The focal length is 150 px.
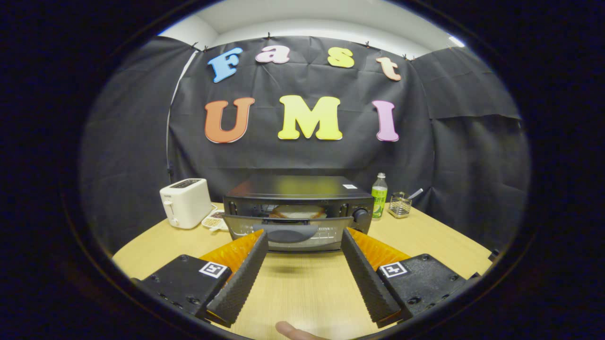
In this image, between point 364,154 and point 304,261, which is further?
point 364,154

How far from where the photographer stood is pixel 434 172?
83.5cm

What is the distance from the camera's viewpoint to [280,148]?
786 mm

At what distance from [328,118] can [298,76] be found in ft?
1.25

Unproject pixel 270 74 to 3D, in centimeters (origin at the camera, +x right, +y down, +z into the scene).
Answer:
(-22.8, -70.9, 74.1)

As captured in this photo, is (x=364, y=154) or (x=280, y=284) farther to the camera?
(x=364, y=154)

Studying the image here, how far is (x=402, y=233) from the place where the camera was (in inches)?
15.72

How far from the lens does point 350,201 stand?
304 millimetres

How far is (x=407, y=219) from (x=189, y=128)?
1232 mm

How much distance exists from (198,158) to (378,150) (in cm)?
104.9

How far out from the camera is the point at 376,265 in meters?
0.07

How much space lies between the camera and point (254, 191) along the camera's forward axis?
336mm

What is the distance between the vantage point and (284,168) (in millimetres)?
795

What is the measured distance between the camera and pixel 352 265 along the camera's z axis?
99 mm

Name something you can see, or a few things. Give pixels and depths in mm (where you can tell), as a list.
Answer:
- smooth pale wood-look table (307,288)
- smooth toaster (185,203): 359 mm
- wire basket (400,206)

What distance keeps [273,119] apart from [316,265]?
2.580ft

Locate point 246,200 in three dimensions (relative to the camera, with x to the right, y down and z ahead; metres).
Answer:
(-0.126, 0.065, 0.293)

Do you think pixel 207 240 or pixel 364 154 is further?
pixel 364 154
